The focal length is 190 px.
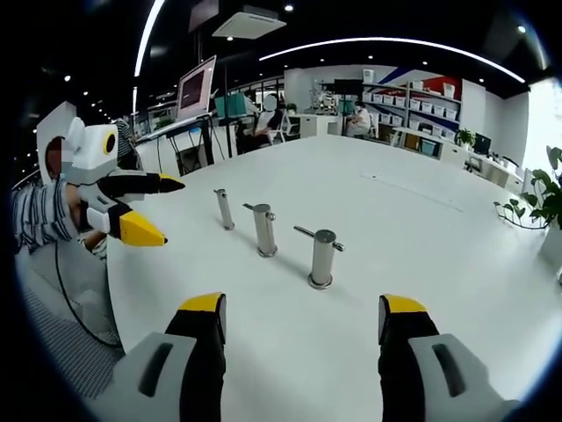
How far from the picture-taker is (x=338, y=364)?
0.114 m

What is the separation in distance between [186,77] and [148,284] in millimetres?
880

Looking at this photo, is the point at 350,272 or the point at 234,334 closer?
the point at 234,334

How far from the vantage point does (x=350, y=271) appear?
0.664ft

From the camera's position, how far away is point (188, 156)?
206.0 cm

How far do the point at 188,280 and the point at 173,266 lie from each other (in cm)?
3.8

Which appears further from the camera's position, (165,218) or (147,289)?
(165,218)

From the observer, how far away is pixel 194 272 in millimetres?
200

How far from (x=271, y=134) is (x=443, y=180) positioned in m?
2.293

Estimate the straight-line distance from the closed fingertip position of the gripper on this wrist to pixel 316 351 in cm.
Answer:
5.6

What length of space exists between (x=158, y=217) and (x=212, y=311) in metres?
0.322

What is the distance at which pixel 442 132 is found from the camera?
3.131 m

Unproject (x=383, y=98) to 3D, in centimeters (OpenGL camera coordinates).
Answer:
(247.9, 315.5, -388.4)

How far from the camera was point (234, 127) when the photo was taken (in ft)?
6.730

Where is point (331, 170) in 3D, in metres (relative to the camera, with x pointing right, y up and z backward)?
(0.107, 0.119, -0.485)

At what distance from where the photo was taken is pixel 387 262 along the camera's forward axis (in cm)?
20.9

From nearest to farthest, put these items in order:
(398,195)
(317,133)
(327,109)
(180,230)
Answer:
(180,230) → (398,195) → (317,133) → (327,109)

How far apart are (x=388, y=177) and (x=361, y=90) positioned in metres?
3.812

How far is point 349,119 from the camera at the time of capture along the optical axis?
358.4cm

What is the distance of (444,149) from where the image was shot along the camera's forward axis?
1.807 metres

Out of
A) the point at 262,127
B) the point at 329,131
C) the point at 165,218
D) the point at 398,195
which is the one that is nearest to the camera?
the point at 165,218

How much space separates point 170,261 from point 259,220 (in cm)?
14.4

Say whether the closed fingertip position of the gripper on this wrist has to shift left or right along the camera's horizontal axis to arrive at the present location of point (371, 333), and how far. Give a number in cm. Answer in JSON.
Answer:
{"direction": "right", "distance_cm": 6.9}

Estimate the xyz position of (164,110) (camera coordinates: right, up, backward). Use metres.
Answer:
(-3.433, 2.826, -3.539)

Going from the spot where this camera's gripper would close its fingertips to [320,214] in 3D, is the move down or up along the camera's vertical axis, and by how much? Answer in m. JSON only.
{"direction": "up", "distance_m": 0.064}

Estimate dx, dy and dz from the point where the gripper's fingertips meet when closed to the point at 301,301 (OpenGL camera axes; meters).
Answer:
(0.006, -0.024, -0.046)

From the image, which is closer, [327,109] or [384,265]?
[384,265]
